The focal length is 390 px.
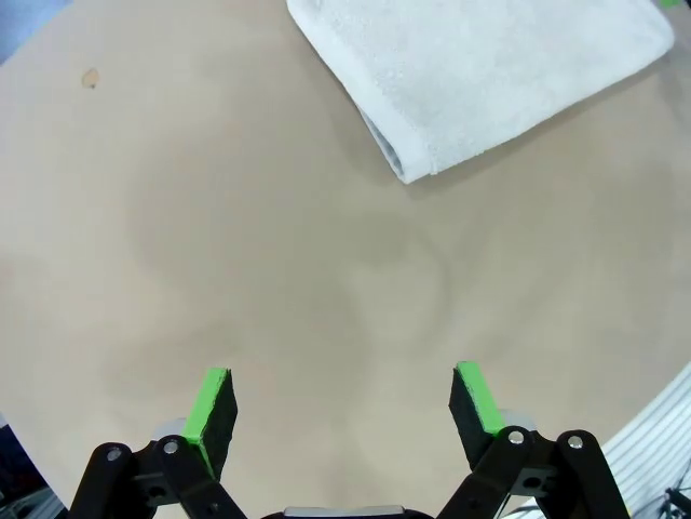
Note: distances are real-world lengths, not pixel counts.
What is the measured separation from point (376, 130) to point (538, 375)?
218 millimetres

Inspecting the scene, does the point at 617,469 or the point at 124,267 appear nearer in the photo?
the point at 124,267

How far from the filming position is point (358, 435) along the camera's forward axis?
0.27 meters

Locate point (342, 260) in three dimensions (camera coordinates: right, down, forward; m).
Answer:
(-0.001, -0.004, 0.256)

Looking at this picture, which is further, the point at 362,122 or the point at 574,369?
the point at 574,369

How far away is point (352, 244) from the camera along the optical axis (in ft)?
0.84

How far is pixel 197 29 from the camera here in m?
0.24

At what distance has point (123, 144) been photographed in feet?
0.80

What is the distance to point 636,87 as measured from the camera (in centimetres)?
25.9

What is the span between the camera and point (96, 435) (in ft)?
0.84

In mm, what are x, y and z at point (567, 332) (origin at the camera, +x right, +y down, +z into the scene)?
(173, 52, 269)

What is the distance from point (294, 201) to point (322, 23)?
133mm

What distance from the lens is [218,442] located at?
0.11 metres

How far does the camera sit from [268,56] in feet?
0.80

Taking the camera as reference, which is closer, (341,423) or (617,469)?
(341,423)

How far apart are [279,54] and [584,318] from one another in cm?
30.3

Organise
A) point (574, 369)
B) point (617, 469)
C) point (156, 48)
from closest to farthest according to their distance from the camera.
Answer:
point (156, 48), point (574, 369), point (617, 469)

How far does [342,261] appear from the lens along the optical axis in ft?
0.84

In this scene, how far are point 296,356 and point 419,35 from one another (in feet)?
0.80

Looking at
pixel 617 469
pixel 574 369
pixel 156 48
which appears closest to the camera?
pixel 156 48

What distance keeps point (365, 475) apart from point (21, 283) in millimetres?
318

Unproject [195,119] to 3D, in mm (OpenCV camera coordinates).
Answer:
(-103, -101, 245)

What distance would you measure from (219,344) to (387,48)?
23.8cm
